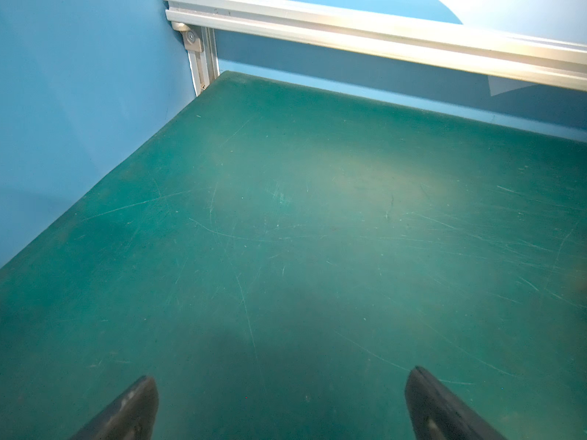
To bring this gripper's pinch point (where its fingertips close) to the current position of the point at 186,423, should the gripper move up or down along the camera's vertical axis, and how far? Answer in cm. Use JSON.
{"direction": "down", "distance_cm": 4.4}

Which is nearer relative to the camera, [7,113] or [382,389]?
[382,389]

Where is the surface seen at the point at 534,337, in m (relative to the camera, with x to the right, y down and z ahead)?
(0.161, 0.074, 0.172)

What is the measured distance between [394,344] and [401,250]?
0.072 meters

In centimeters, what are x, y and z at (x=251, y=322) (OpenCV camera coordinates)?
(-2.8, 6.3, 15.6)

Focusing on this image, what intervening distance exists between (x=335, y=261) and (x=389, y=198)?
91 mm

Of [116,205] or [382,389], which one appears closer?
[382,389]

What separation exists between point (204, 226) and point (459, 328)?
19.8 cm

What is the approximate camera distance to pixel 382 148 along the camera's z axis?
0.947 ft

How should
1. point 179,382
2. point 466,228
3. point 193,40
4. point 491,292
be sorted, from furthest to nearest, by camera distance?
1. point 193,40
2. point 466,228
3. point 491,292
4. point 179,382

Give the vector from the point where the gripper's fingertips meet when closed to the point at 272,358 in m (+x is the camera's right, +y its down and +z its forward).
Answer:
(-0.006, 0.022, 0.054)

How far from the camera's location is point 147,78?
0.296 m

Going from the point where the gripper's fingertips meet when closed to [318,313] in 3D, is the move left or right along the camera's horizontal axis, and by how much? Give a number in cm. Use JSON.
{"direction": "right", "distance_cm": 2.4}

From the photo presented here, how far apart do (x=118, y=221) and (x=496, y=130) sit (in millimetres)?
438

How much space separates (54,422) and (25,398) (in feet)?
0.076

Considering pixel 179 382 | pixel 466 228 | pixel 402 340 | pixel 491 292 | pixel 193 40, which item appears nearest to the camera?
pixel 179 382

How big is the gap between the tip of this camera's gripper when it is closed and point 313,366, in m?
0.063

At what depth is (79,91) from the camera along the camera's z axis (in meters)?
0.227

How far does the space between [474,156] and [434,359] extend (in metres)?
0.235

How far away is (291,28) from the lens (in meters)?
0.302

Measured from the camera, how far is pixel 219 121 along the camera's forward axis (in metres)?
0.294

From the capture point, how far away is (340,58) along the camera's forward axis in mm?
344

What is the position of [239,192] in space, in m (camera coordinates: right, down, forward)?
(-0.051, -0.023, 0.226)

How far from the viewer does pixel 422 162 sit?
0.279m

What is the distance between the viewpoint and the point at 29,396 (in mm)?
118

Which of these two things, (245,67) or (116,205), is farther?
(245,67)

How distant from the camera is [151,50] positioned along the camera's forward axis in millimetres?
297
